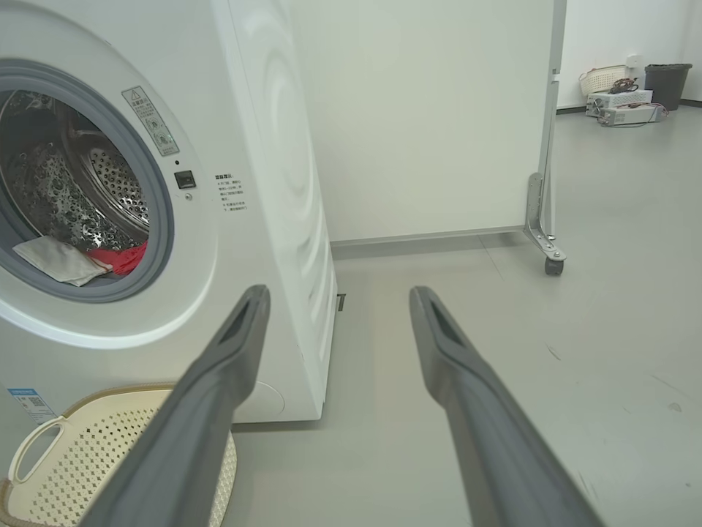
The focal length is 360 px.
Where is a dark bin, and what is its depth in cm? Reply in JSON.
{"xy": [667, 83], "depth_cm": 222.2}
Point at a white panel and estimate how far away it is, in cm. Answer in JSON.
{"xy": [428, 109], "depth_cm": 89.1}
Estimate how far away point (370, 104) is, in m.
0.897
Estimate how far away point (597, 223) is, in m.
1.105
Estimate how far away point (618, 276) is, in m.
0.865
